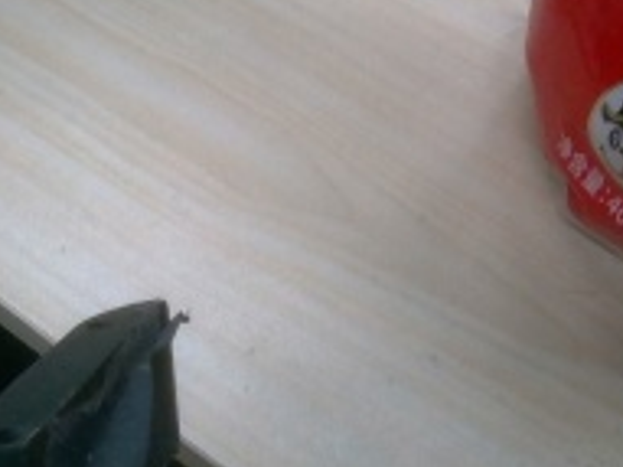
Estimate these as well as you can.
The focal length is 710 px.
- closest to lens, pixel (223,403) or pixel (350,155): pixel (223,403)
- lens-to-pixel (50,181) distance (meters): 0.175
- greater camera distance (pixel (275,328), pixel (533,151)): pixel (533,151)
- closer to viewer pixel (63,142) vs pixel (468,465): pixel (468,465)
